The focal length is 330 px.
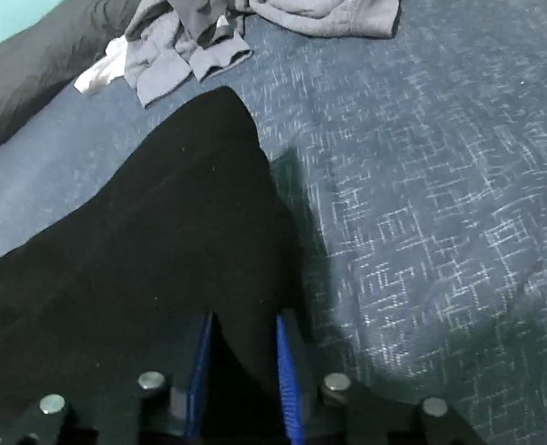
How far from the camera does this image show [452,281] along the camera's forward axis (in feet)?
0.46

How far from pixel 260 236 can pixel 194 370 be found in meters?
0.07

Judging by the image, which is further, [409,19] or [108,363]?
[409,19]

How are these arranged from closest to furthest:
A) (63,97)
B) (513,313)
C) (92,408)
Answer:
1. (92,408)
2. (513,313)
3. (63,97)

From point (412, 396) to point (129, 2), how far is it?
2.491 ft

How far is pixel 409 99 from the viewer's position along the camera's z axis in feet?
0.71

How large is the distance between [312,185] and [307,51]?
0.590ft

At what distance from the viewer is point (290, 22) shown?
0.34m

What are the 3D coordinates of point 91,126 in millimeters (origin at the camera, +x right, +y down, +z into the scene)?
(-268, -147, 416)

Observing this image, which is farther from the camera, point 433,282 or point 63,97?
point 63,97

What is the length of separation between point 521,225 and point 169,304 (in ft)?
0.60

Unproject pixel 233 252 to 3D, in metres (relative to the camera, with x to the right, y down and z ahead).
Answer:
(-0.016, 0.012, 0.131)

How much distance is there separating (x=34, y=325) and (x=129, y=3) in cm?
66.0

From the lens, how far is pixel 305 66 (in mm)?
287

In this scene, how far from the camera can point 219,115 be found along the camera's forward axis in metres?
0.16

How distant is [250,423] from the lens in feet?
0.34

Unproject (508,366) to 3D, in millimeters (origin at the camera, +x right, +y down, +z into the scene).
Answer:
(109, 63, 109)

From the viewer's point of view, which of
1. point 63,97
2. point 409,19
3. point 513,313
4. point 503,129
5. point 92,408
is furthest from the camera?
point 63,97

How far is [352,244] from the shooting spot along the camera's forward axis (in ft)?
0.57

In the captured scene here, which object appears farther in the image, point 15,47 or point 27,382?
point 15,47

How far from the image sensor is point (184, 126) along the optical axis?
6.51 inches

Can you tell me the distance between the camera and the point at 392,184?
0.605 feet

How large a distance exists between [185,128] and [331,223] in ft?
0.32
